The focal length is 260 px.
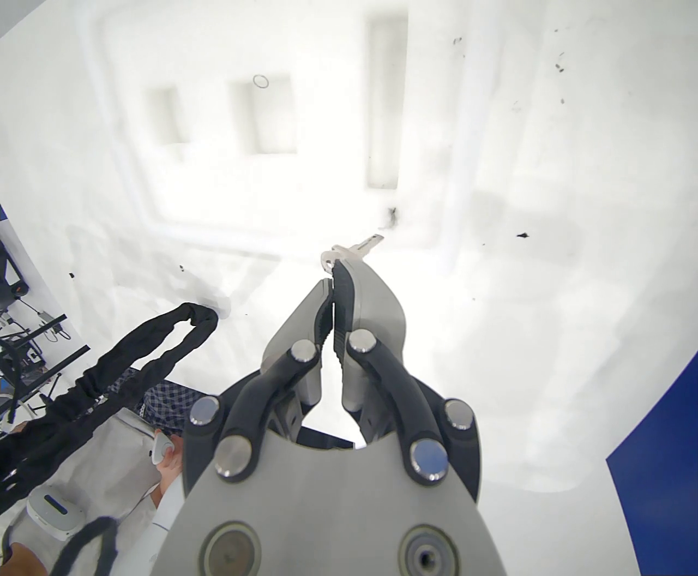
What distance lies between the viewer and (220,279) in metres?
0.323

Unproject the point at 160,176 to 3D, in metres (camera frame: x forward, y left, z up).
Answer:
(0.231, 0.163, 0.094)

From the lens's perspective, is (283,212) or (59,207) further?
(59,207)

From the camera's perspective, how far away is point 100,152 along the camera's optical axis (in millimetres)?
283

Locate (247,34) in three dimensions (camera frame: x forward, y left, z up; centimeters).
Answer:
(15.0, 5.6, 15.1)

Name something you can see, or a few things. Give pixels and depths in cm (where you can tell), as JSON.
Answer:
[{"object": "key", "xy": [359, 246]}, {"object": "foam tray", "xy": [327, 136], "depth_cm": 16.7}]

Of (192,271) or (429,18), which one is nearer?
(429,18)

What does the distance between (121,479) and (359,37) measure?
116.3 centimetres

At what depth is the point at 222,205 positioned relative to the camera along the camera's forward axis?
0.225 metres

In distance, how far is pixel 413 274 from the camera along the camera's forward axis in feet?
0.752

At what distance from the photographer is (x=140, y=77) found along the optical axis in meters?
0.187

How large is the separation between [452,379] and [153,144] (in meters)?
0.365

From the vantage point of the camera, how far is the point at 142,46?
0.567 feet

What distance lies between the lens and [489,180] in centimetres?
17.2

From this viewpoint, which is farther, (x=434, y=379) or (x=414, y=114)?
(x=434, y=379)

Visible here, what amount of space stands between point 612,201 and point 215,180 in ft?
0.946

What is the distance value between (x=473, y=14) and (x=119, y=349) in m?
0.416

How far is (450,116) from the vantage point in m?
0.138
